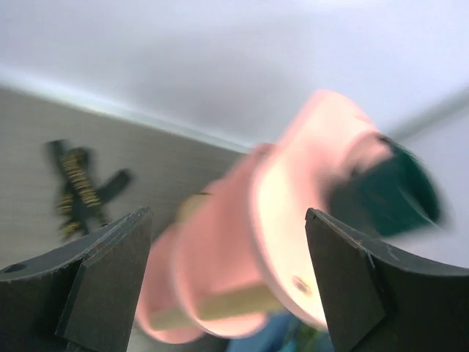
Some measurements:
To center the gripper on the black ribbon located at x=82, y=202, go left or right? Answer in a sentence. To grasp the black ribbon located at x=82, y=202, the jaws have to slide left.
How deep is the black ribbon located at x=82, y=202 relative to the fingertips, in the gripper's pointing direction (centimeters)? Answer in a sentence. The along-axis distance from the fingertips to the black ribbon located at x=82, y=202 works out to 20.9 centimeters.
